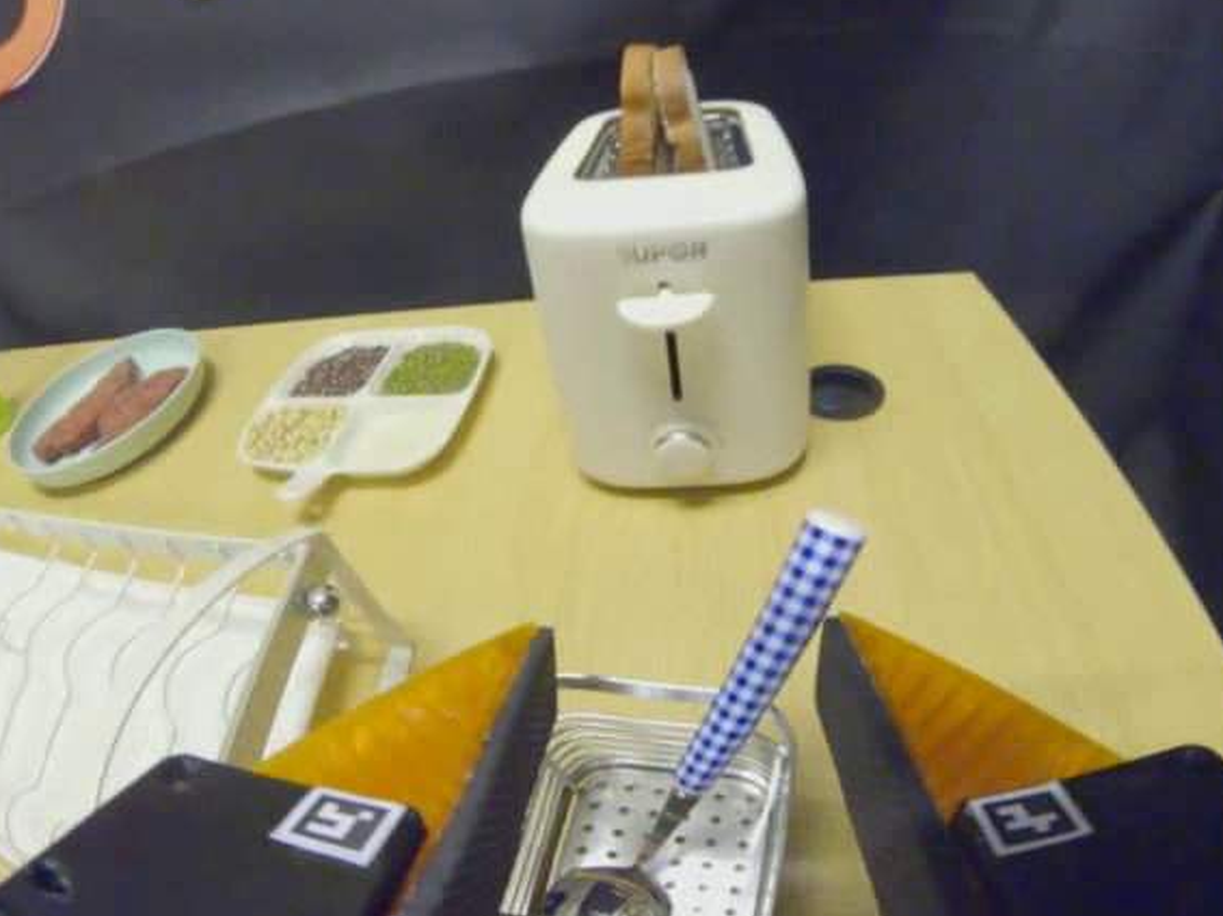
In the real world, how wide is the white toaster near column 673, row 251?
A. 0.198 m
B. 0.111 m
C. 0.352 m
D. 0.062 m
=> B.
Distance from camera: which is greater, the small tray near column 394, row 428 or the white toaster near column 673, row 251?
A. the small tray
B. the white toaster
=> A.
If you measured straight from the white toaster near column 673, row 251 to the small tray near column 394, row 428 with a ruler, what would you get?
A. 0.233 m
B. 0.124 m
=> A.
